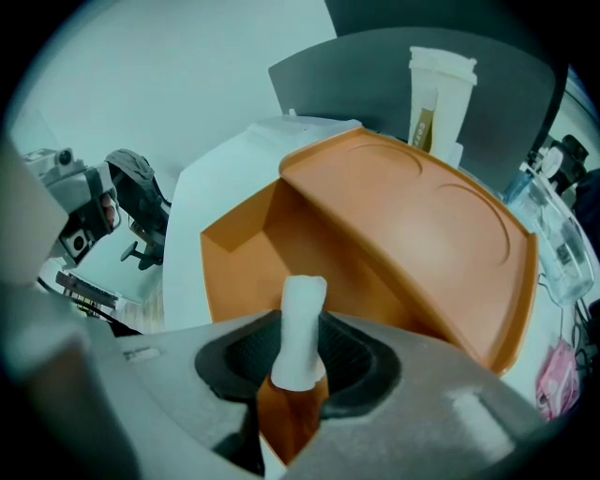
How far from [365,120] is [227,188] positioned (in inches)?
15.70

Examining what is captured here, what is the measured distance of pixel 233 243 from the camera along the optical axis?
0.584 ft

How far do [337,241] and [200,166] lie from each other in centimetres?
69.0

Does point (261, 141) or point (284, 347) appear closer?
point (284, 347)

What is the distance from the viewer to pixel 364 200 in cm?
10.6

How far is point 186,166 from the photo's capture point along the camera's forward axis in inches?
39.96

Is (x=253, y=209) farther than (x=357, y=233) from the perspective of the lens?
Yes

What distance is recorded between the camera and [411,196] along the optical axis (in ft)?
0.322

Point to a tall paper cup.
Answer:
(439,94)

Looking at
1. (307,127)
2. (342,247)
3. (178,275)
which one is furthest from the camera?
(307,127)

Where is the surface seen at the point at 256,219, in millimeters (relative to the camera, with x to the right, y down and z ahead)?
(-58, -25, 174)

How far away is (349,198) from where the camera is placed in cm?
11.0

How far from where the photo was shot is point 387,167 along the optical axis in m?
0.120

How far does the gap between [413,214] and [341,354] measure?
108 millimetres

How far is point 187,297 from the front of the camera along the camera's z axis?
170mm

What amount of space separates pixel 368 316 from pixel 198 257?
0.258 metres

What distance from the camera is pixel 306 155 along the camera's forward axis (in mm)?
148

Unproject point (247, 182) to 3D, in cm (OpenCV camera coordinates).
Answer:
(-12.0, -12.7, 29.1)

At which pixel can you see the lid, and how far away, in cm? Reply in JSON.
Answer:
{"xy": [413, 220], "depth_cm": 8.8}
